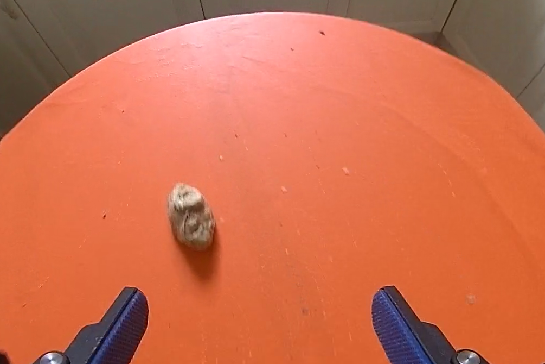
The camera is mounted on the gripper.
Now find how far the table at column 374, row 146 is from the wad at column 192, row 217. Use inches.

4.6in

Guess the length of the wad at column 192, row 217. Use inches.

1.5in

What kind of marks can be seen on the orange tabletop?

The orange tabletop has small specks, scuffs and scratches scattered across it.

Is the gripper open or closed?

The gripper is open, with its two fingers spread wide apart.

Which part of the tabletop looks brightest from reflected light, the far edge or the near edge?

The far edge

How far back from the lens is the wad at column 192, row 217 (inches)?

6.8in

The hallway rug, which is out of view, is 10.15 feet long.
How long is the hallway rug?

10.15 feet

